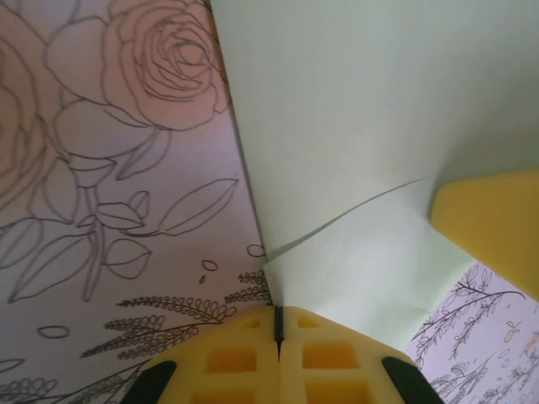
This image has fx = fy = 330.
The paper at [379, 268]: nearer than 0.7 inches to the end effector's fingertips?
no
